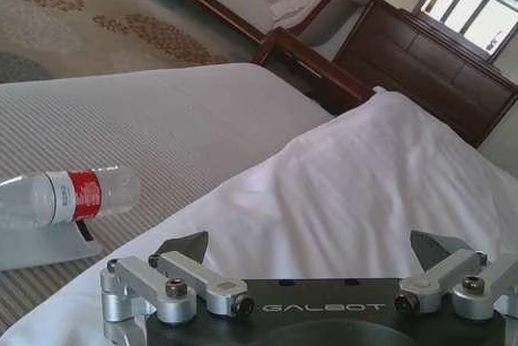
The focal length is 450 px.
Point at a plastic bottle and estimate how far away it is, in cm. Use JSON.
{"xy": [32, 200], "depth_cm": 49.1}
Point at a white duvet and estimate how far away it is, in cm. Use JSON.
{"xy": [331, 208], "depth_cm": 58.2}
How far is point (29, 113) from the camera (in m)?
0.700
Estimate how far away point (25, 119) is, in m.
0.684
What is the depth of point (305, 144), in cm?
82.3
